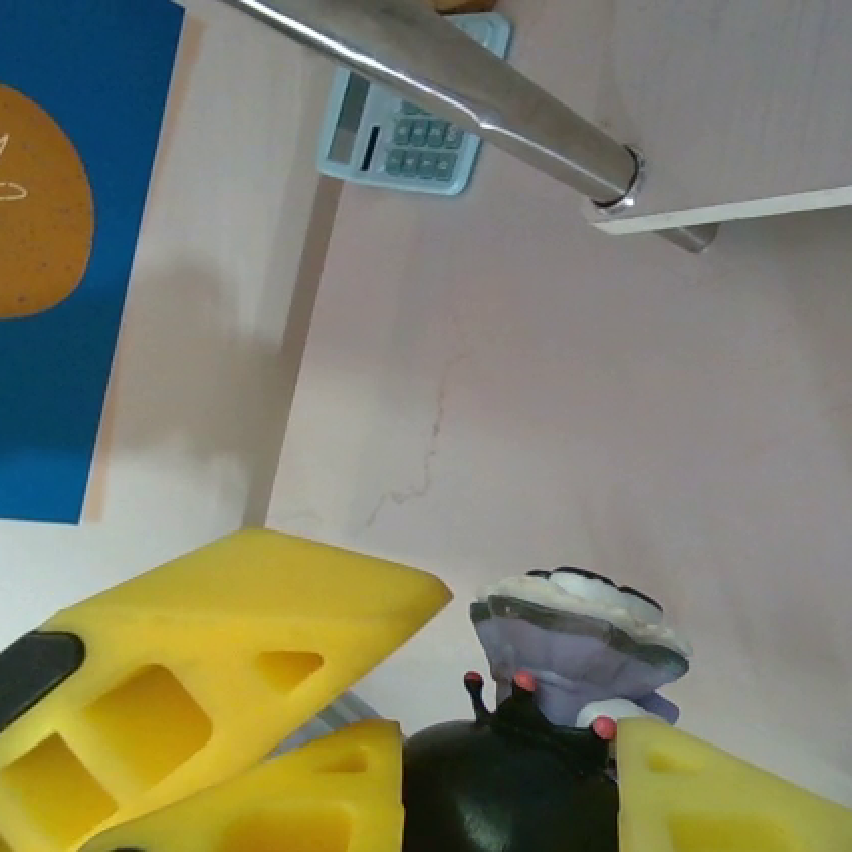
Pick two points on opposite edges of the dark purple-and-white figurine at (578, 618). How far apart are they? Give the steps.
True span ≈ 1.7 cm
Edges: (576, 568), (584, 708)
Apparent span = √((584 − 576)² + (708 − 568)²) = 140 px
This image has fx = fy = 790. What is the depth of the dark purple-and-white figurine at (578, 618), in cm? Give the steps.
Depth = focal length × true span / apparent span = 790 × 1.7 / 140 = 9.6 cm
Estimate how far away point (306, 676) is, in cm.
8.2
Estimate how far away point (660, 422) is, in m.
0.391
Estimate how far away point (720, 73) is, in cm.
31.3
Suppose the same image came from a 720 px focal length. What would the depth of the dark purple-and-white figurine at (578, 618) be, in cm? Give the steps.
Depth = focal length × true span / apparent span = 720 × 1.7 / 140 = 8.7 cm
